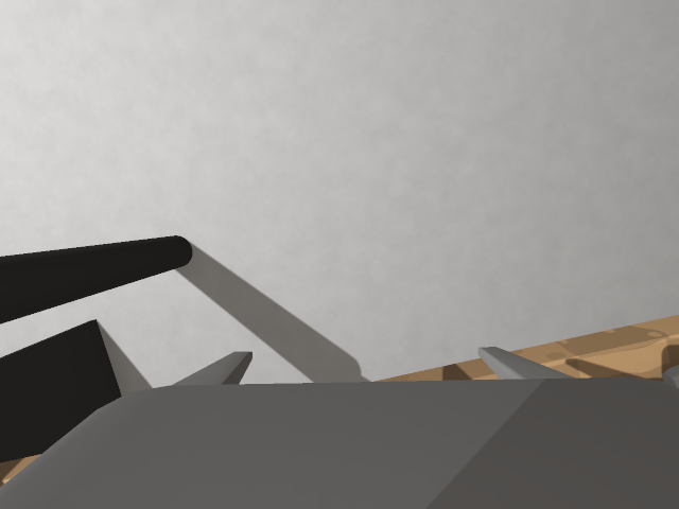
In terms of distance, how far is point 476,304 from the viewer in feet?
3.10

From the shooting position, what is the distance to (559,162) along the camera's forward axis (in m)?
0.90

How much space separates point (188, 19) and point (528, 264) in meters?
1.12

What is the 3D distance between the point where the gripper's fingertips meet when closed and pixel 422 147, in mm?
856

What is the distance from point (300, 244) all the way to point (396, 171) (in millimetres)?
328

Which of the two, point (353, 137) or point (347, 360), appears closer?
point (353, 137)

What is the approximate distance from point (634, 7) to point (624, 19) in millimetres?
36

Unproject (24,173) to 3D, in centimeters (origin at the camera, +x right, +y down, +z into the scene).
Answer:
(-86.6, -22.3, 92.4)

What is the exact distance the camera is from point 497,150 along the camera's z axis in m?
0.89

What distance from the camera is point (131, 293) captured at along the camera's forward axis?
95.8cm

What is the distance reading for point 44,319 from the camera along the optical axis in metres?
0.97

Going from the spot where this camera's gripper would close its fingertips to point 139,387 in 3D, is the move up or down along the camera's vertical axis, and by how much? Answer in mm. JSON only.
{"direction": "down", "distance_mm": 354}

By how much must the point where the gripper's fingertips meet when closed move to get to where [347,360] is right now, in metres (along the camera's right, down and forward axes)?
(0.013, 0.266, 0.836)

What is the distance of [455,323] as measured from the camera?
0.95 metres

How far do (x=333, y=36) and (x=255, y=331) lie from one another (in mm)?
823

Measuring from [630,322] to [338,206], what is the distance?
88.1cm

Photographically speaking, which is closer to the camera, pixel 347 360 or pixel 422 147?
pixel 422 147

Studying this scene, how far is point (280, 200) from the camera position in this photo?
3.018 ft

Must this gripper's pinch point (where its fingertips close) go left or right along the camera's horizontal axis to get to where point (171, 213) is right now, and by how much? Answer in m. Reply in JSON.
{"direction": "left", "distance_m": 0.476}

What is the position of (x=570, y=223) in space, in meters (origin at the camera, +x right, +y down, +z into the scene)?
(0.627, -0.085, 0.913)

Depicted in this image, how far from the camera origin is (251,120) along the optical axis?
2.941 ft

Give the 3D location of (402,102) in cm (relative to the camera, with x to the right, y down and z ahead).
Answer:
(16.6, -40.1, 88.4)

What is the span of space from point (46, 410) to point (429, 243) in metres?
1.01

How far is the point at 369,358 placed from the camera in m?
0.97
